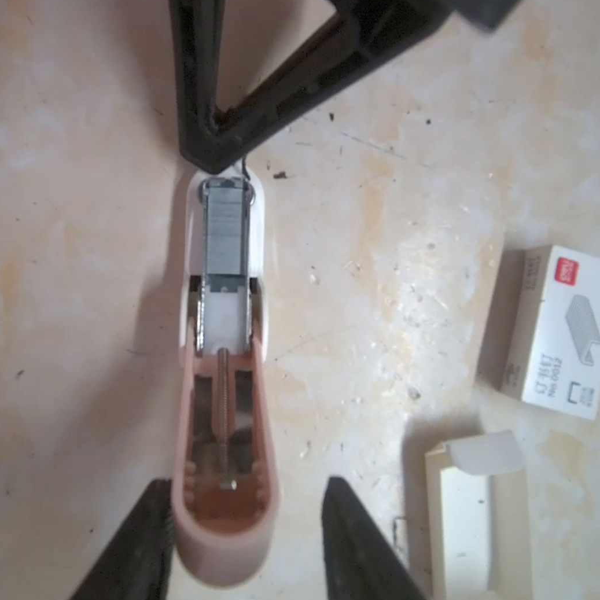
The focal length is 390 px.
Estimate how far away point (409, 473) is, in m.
0.150
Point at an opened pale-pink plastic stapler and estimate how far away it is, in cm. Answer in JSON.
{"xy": [225, 393], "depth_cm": 11.3}
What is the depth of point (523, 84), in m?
0.156
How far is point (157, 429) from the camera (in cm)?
14.1
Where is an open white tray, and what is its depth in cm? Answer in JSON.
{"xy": [471, 512], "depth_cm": 15.2}
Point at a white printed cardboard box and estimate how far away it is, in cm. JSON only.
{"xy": [549, 334], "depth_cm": 14.0}
